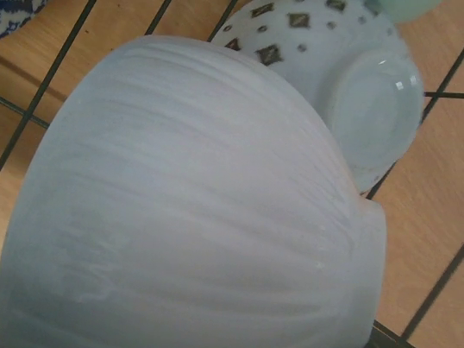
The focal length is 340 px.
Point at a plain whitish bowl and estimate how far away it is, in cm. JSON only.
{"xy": [188, 242], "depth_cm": 5.9}
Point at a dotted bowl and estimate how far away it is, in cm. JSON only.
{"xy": [343, 78], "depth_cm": 12.1}
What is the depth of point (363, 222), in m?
0.074
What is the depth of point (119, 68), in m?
0.069
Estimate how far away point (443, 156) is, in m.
0.279
